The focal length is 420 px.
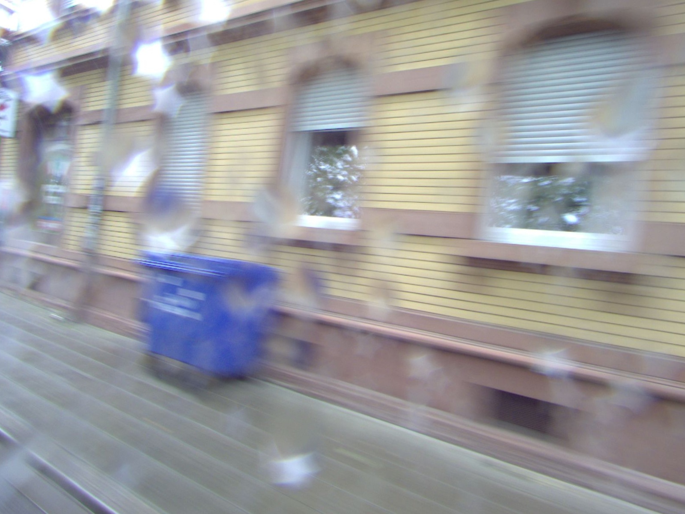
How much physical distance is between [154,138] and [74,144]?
2.14 meters

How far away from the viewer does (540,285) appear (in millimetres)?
3535

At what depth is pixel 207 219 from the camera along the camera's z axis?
18.5ft

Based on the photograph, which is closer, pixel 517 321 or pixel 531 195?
pixel 517 321

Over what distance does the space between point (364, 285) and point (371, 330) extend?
1.52 feet

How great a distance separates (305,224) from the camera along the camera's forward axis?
510cm

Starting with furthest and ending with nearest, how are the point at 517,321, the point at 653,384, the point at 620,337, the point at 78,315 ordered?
the point at 78,315 > the point at 517,321 > the point at 620,337 > the point at 653,384

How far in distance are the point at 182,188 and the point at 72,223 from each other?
8.27 feet

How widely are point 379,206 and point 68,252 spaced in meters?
5.86

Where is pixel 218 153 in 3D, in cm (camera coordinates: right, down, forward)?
(-166, -133, 572)

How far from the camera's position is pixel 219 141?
18.8ft

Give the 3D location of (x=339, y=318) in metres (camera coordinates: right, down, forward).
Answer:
(-0.03, 0.63, 4.44)

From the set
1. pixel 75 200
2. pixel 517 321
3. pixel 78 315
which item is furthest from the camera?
pixel 75 200

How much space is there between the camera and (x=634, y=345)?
3.14 m

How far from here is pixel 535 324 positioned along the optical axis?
3.51m

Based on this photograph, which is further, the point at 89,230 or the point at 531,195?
the point at 531,195

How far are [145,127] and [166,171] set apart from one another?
764 millimetres

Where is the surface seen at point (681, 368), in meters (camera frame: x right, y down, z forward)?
(2.42, 0.76, 2.96)

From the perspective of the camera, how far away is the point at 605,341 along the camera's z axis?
324cm

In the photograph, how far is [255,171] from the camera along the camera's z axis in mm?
5311

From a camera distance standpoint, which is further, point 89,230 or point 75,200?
point 75,200

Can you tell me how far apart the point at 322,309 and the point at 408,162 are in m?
1.72

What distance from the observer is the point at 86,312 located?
684 centimetres
